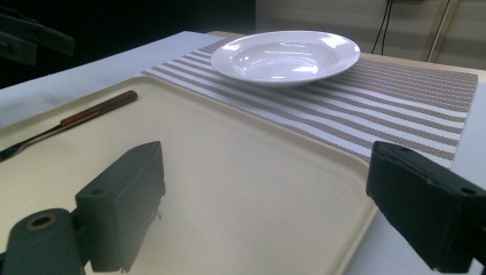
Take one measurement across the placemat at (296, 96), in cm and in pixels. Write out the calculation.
True size ≈ 45.5 cm
Edges: (143, 71), (463, 125)
Apparent size = sqrt((463 - 143)^2 + (125 - 71)^2) = 325 px
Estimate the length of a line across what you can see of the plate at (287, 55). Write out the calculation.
True size ≈ 20.2 cm
Edges: (211, 59), (359, 59)
Apparent size = 359 - 211 = 148 px
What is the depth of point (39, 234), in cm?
5.4
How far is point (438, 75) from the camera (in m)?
0.338
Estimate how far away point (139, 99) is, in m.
0.353
